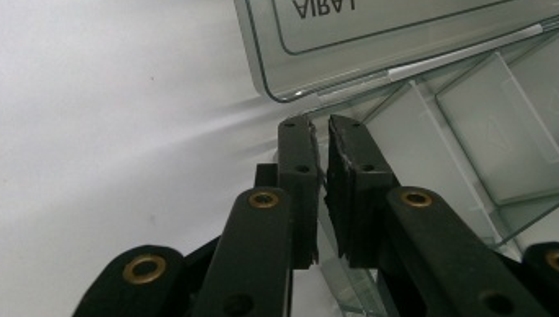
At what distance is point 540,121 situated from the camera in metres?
0.14

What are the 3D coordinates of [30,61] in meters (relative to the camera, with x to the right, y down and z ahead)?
(-0.095, -0.037, 0.138)

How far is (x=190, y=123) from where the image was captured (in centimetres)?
14.5

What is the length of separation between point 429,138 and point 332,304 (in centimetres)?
7.3

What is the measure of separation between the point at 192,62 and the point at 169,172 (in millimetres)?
49

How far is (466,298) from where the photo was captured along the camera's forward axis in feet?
0.17

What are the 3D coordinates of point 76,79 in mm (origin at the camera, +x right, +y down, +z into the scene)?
(-79, -31, 140)

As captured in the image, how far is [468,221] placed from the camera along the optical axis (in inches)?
4.80

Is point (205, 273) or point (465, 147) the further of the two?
point (465, 147)

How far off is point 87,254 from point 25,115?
0.06 meters

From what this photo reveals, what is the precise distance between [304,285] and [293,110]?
0.07 m

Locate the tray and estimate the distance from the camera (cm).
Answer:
[520, 139], 14.4 cm

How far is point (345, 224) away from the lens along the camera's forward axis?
0.280 ft

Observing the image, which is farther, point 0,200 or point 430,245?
point 0,200

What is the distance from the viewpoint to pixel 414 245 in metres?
0.06

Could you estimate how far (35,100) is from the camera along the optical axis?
13.4 centimetres

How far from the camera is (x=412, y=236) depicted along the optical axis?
0.06m

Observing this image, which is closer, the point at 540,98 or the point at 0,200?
the point at 0,200
